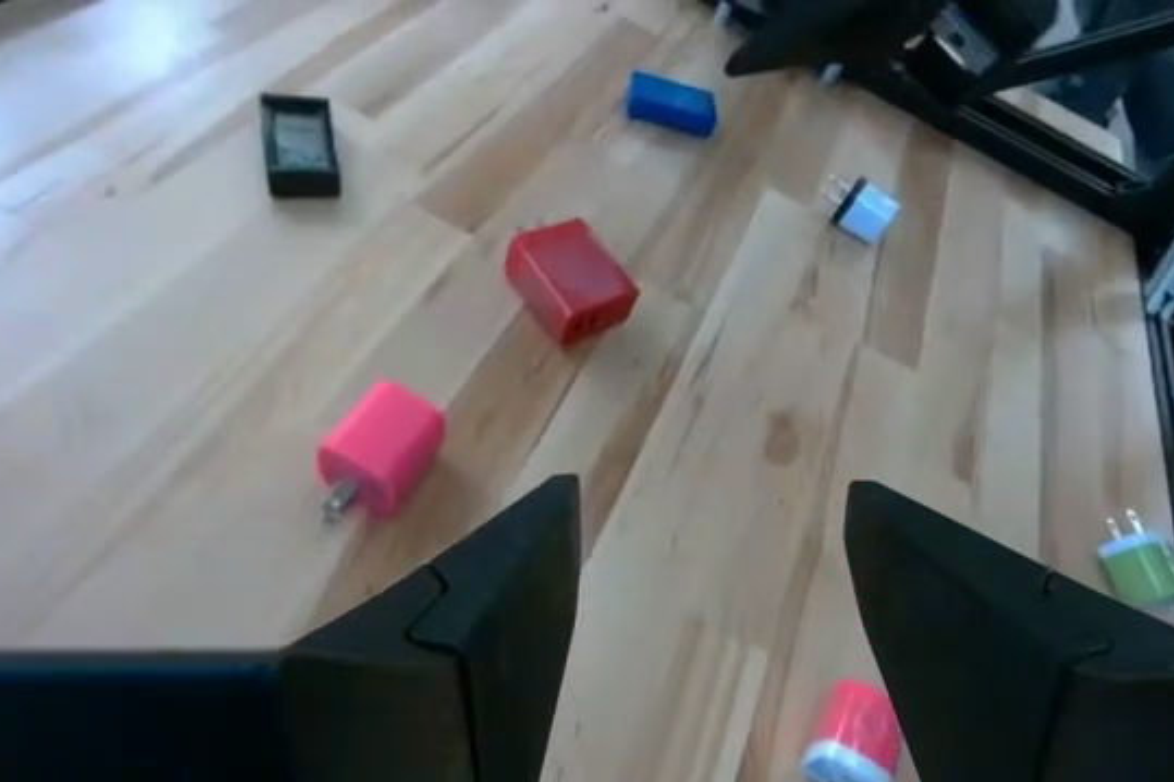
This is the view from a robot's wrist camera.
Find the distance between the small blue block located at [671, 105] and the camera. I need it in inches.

Roughly 19.2 in.

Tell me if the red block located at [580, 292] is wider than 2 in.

Yes.

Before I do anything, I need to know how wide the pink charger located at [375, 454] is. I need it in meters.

That'd be about 0.036 m.

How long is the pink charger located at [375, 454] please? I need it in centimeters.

5.7 cm, roughly.

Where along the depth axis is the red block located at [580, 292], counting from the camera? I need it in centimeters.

It's 35.2 cm away.

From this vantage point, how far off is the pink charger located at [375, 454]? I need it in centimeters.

That's 26.4 cm.

